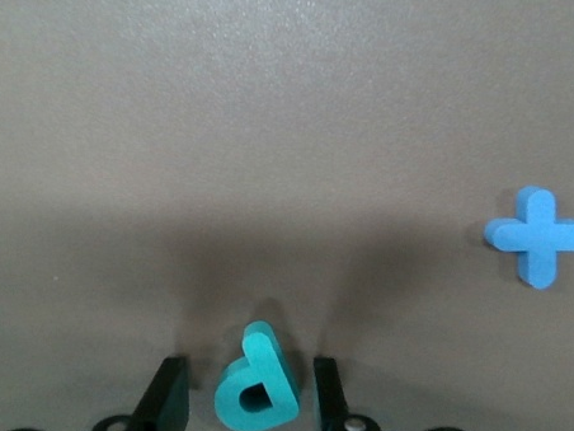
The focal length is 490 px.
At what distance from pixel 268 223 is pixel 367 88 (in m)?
0.050

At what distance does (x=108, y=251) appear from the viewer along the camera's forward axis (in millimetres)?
152

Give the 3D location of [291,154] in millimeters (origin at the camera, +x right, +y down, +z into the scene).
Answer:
(1, -18, 147)

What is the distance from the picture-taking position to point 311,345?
158mm

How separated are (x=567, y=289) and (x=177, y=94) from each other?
0.437 feet

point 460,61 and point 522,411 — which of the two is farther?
point 522,411

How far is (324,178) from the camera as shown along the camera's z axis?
0.148 meters

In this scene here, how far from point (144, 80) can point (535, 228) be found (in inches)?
4.79

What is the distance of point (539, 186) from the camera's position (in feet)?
0.486

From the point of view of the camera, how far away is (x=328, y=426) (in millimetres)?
122

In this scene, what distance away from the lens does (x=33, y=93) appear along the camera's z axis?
0.143 meters

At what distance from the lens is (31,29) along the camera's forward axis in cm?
14.0

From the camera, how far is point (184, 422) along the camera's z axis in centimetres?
16.1

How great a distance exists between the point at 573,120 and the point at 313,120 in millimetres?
77

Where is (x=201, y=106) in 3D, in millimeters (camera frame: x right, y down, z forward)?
(-25, -32, 144)

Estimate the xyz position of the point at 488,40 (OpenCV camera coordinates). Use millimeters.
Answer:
(58, -51, 140)

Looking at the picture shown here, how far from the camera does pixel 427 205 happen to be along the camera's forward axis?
14.9 centimetres

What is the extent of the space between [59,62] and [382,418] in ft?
0.492
